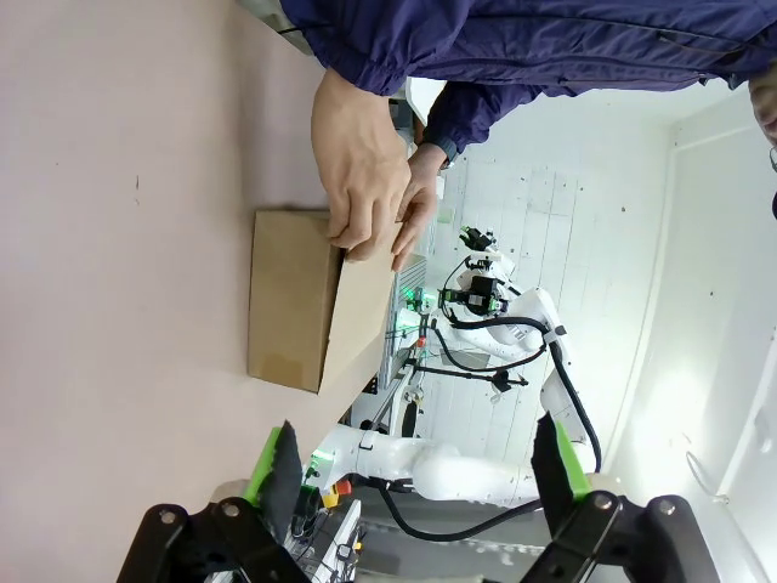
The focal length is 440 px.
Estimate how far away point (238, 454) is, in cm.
45.6
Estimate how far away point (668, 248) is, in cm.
282.9
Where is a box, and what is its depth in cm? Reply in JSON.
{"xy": [317, 309], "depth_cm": 42.1}
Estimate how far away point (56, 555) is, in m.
0.197
